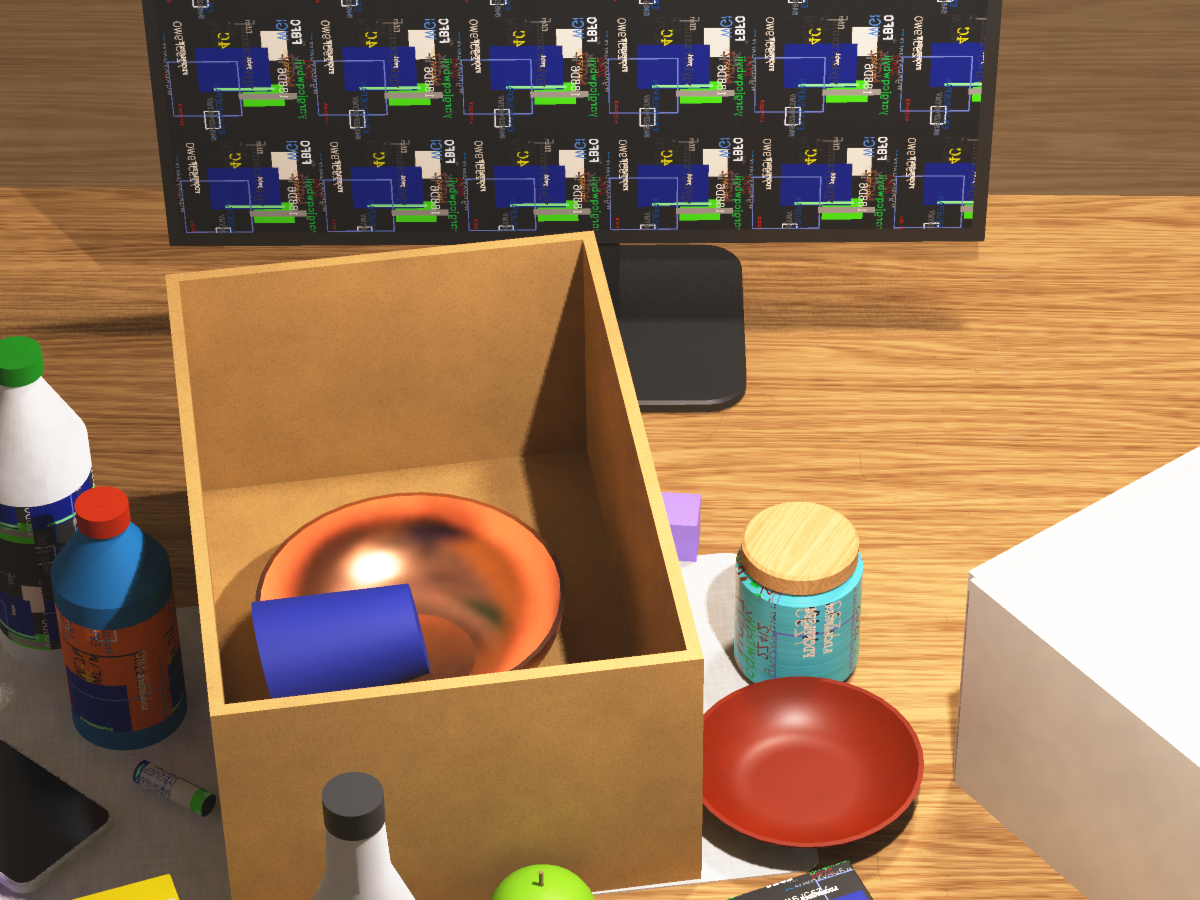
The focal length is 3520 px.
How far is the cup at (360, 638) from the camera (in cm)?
194.4
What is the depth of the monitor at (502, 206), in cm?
226.4
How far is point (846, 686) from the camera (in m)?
2.043
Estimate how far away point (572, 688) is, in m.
1.853
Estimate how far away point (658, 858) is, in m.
1.949
